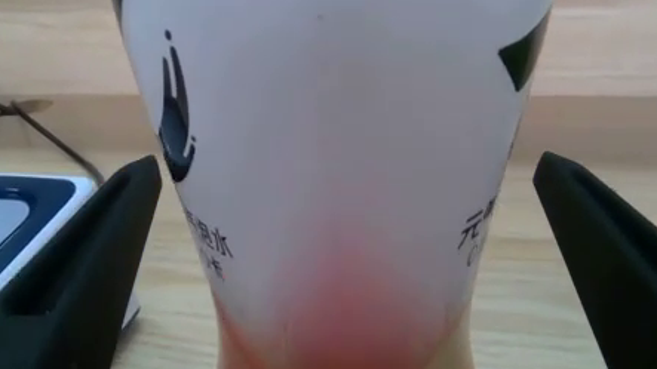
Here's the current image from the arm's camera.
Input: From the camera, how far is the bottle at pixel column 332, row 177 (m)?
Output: 0.061 metres
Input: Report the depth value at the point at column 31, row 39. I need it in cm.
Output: 47.8 centimetres
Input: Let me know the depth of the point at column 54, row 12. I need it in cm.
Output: 46.0 centimetres
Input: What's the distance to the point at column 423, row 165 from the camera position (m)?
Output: 0.061 metres
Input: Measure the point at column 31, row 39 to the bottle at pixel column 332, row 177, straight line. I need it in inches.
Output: 21.0 inches
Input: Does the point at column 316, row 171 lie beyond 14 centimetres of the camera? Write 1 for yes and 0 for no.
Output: 0
